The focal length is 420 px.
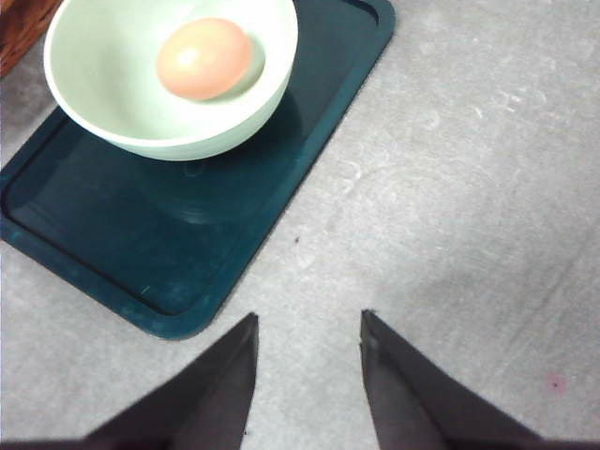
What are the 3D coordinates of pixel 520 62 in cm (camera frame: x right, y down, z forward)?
(14.3, -10.9, 28.8)

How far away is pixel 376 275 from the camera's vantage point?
245mm

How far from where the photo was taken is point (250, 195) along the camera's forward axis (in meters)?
0.259

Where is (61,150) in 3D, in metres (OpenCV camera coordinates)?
(-0.157, -0.047, 0.271)

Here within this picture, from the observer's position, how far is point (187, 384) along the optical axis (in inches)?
3.29

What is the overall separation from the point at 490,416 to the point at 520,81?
0.270 m

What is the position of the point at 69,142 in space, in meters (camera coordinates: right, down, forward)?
(-0.152, -0.052, 0.273)

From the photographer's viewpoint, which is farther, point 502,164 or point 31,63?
point 31,63

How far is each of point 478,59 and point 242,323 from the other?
259mm

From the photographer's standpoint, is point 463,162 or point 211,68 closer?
point 211,68

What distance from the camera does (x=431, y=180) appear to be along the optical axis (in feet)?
0.861

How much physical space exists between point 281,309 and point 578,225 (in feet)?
0.595

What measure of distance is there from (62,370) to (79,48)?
18.0 centimetres

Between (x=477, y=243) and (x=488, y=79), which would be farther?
(x=488, y=79)

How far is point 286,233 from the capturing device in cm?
25.4

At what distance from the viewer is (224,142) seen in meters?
0.222

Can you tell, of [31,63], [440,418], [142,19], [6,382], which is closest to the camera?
[440,418]

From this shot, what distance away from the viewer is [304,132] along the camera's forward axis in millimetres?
272

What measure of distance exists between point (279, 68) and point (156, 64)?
98mm

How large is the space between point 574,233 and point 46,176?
321 millimetres

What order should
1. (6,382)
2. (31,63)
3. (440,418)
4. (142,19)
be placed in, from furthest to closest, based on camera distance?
1. (31,63)
2. (142,19)
3. (6,382)
4. (440,418)

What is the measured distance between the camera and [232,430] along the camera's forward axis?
94 millimetres

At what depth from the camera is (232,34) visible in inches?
9.86
